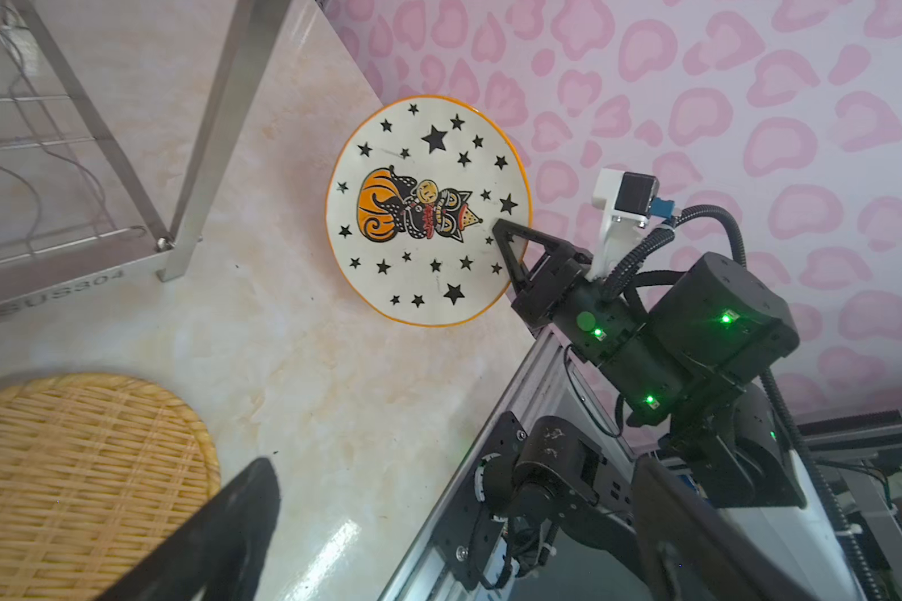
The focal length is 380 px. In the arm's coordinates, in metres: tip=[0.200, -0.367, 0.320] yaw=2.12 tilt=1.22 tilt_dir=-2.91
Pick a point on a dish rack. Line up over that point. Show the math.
Dish rack: pixel (43, 224)
Spot straight below the gripper: (183, 535)
Gap right in the picture ≈ -0.170 m
Gap up in the picture ≈ 0.191 m
Picture right, in the arm's axes = (cos(yaw), sin(yaw)) = (cos(2.12), sin(2.12)) = (-0.522, 0.853)
Picture up, in the arm's axes = (-sin(yaw), cos(yaw)) = (-0.853, -0.522)
Move = gap right × picture right + gap up × picture up = -0.170 × (-0.522, 0.853) + 0.191 × (-0.853, -0.522) = (-0.074, -0.245) m
New position = tip + move = (0.200, -0.367) + (-0.074, -0.245) = (0.126, -0.612) m
Length of the move = √((-0.074)² + (-0.245)²) = 0.256 m
Already lined up (within 0.02 m)? 0.256 ≥ 0.02, so no
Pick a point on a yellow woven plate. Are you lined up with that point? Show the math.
Yellow woven plate: pixel (70, 467)
Spot straight below the gripper: (183, 535)
Gap right in the picture ≈ -0.082 m
Gap up in the picture ≈ 0.034 m
Picture right, in the arm's axes = (cos(yaw), sin(yaw)) = (cos(2.12), sin(2.12)) = (-0.522, 0.853)
Picture up, in the arm's axes = (-sin(yaw), cos(yaw)) = (-0.853, -0.522)
Move = gap right × picture right + gap up × picture up = -0.082 × (-0.522, 0.853) + 0.034 × (-0.853, -0.522) = (0.014, -0.088) m
New position = tip + move = (0.200, -0.367) + (0.014, -0.088) = (0.214, -0.455) m
Length of the move = √(0.014² + (-0.088)²) = 0.089 m
Lined up (within 0.02 m)? 0.089 ≥ 0.02, so no
